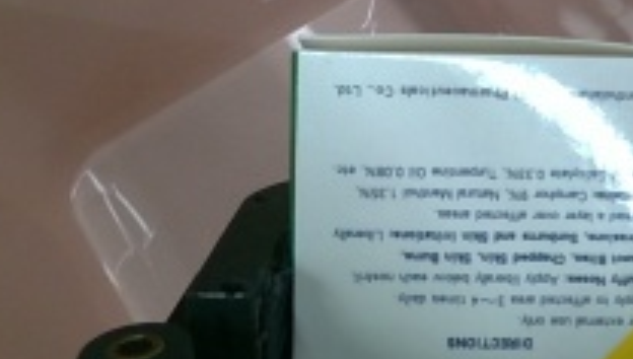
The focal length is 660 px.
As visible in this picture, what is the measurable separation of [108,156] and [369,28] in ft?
0.32

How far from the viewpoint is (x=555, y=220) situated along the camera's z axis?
7.6 cm

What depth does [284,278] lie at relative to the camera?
0.260ft

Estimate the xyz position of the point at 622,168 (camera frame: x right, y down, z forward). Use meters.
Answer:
(0.037, -0.001, 0.076)

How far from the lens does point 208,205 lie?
21.9 cm

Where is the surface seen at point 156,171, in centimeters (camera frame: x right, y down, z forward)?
(-5.1, -0.2, 22.4)

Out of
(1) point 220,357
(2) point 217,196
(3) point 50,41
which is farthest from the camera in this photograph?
(2) point 217,196

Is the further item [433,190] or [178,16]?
[178,16]

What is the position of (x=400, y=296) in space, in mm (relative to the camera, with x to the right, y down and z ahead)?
(10, 14, 78)

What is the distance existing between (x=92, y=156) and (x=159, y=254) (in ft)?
0.13

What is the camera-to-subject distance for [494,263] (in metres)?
0.08

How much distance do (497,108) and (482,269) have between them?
1.9cm

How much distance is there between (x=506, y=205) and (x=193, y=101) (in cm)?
16.8

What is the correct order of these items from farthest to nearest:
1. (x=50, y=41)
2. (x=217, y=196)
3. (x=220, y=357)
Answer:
1. (x=217, y=196)
2. (x=50, y=41)
3. (x=220, y=357)

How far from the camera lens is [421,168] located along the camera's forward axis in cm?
7.9

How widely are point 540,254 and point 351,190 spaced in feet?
0.08

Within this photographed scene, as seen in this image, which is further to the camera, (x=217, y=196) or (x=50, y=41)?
(x=217, y=196)

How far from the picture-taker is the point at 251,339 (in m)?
0.07

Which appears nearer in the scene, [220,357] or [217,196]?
[220,357]

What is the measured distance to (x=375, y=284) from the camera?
3.09 inches

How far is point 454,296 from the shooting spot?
7.7cm

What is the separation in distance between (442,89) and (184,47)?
14.3 centimetres

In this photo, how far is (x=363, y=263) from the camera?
0.08 meters
